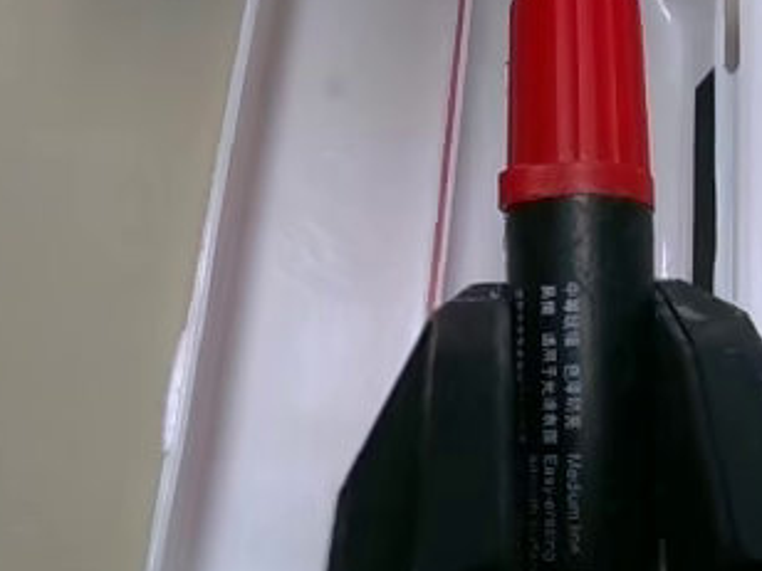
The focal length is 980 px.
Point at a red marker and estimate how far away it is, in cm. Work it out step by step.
Pixel: (577, 90)
Endpoints: (516, 339), (647, 336)
Apparent span = √((647 − 516)² + (339 − 336)²) = 131 px
Physical span ≈ 1.4 cm
Distance = focal length × physical span / apparent span = 980 × 1.4 / 131 = 10.5 cm
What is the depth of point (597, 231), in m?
0.105
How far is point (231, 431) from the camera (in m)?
0.154
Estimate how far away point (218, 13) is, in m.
0.177
